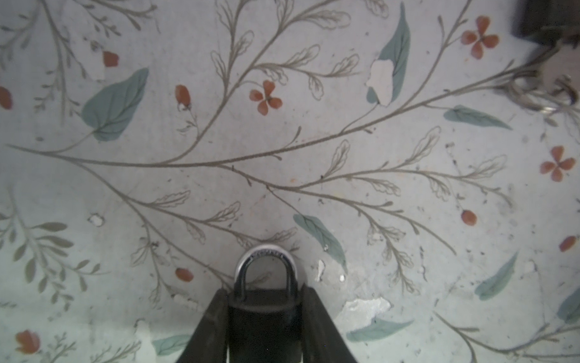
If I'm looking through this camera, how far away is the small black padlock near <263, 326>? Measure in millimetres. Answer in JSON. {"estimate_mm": 81}
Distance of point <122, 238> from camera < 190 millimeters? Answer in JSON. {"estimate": true}
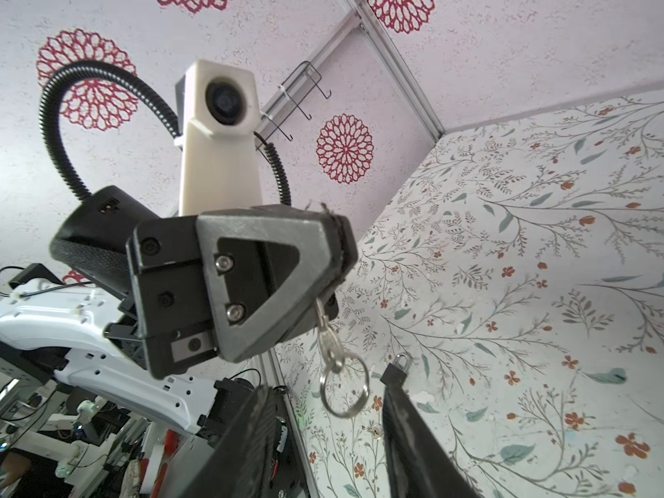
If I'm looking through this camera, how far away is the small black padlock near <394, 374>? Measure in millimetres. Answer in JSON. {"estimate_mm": 399}
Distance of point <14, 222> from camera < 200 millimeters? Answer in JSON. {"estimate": false}
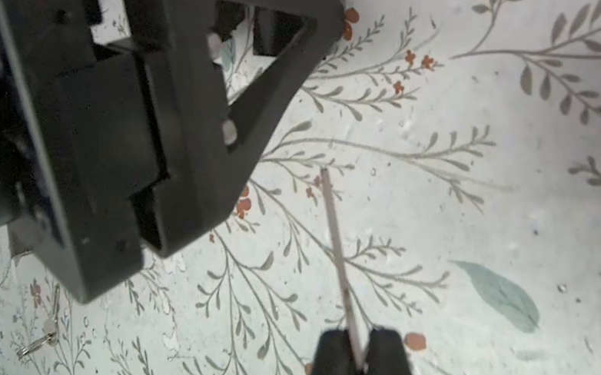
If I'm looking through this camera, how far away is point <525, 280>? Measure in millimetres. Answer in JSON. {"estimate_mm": 142}
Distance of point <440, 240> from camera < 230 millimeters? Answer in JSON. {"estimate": true}
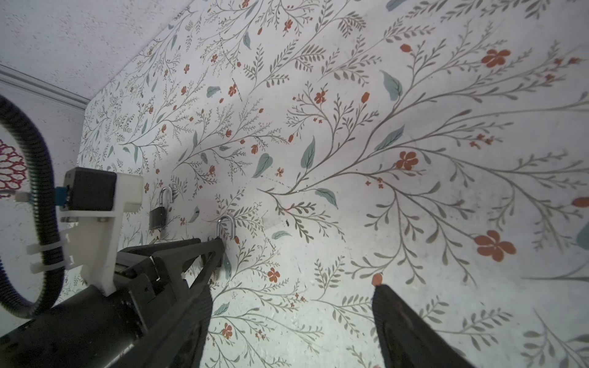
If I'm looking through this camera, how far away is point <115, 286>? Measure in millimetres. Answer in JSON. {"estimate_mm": 163}
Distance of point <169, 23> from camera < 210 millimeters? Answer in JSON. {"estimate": false}
